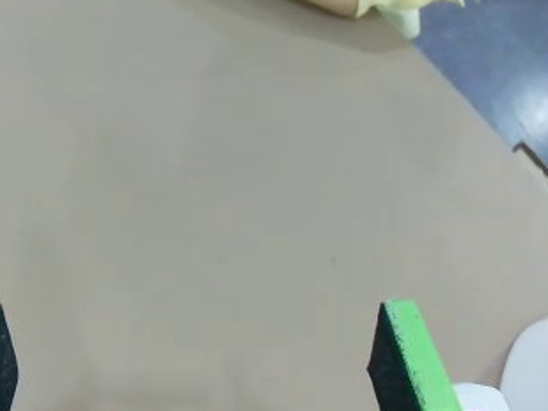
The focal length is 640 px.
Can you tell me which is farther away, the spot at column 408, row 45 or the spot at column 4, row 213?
the spot at column 408, row 45
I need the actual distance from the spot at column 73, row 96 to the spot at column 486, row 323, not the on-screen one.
15.4 inches
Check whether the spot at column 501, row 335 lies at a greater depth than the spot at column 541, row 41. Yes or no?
no
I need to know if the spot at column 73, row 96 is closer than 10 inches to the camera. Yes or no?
no
